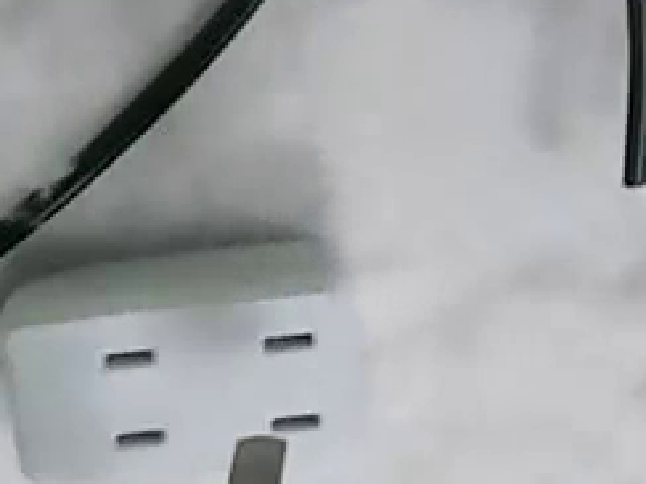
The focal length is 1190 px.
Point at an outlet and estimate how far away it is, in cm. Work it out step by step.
Pixel: (160, 361)
Endpoints: (9, 387), (361, 342)
Span in pixels = sqrt((361 - 9)^2 + (387 - 342)^2) = 355 px
Real span ≈ 5.3 cm
Distance from the camera = focal length * real span / span in pixels = 1190 * 5.3 / 355 = 17.8 cm
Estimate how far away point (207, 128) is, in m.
0.178
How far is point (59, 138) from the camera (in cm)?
17.7
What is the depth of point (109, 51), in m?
0.173
